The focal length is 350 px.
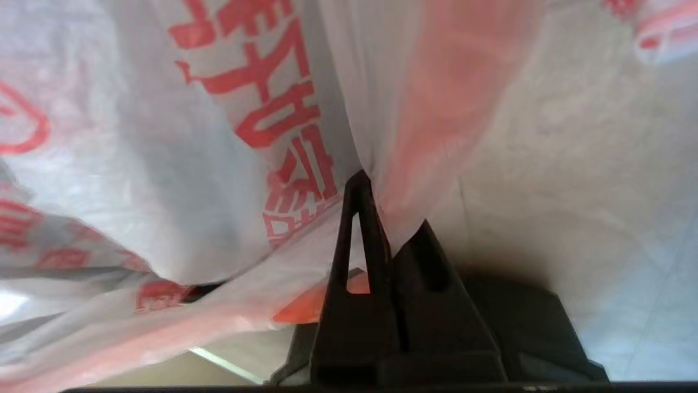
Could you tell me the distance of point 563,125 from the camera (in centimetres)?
40.3

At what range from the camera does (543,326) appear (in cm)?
51.0

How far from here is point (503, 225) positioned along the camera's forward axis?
1.707 ft

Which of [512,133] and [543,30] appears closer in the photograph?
[543,30]

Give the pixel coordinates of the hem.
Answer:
(447, 109)

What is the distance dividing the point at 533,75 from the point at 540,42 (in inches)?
1.36

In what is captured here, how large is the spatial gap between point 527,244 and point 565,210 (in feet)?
0.259

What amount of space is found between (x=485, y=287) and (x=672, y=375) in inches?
21.23

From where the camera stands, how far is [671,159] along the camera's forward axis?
1.380ft

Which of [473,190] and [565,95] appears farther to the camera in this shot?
[473,190]

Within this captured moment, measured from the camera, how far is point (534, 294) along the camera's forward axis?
577 millimetres

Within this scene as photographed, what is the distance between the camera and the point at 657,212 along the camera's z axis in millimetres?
477

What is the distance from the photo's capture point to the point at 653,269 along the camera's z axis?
0.552 meters

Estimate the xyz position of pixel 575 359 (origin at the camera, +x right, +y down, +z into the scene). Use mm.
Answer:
(303, 218, 466)

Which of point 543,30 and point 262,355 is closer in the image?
point 543,30

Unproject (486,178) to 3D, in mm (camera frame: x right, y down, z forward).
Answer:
(180, -26, 464)

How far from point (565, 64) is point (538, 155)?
117 millimetres

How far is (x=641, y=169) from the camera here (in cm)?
43.3
